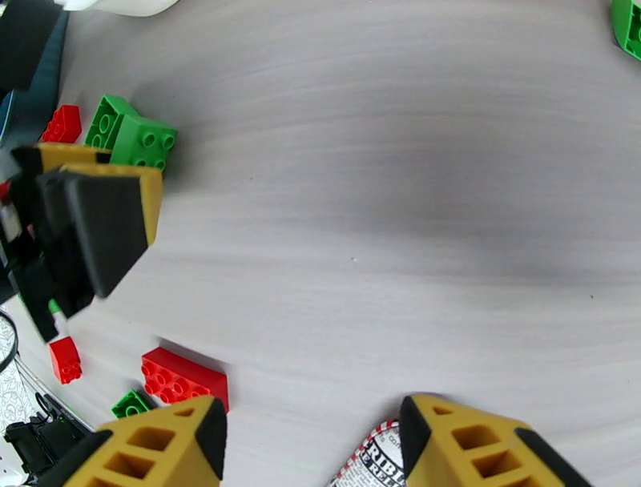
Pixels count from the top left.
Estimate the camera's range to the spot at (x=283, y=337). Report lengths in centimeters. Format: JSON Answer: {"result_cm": 17.6}
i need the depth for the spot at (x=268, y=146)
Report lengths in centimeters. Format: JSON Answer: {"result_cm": 16.3}
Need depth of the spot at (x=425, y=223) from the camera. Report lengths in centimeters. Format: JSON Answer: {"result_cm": 14.1}
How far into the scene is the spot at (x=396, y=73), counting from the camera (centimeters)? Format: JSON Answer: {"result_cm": 13.5}
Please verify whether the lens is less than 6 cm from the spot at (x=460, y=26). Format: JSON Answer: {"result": false}
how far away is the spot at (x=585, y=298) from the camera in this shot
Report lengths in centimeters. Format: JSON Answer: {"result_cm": 11.6}
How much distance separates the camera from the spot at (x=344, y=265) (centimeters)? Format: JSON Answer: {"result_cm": 15.8}
